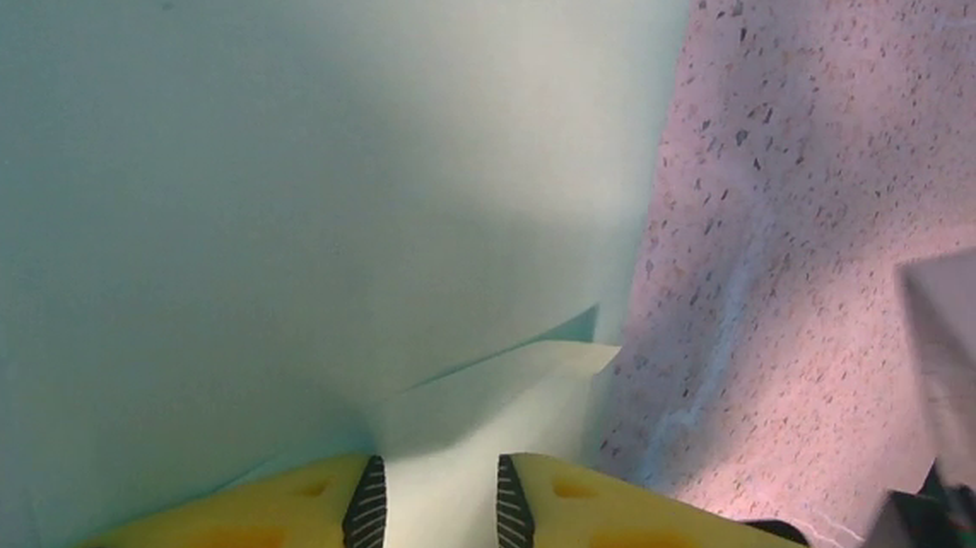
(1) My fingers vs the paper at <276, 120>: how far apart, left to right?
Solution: Left: 1.6 cm
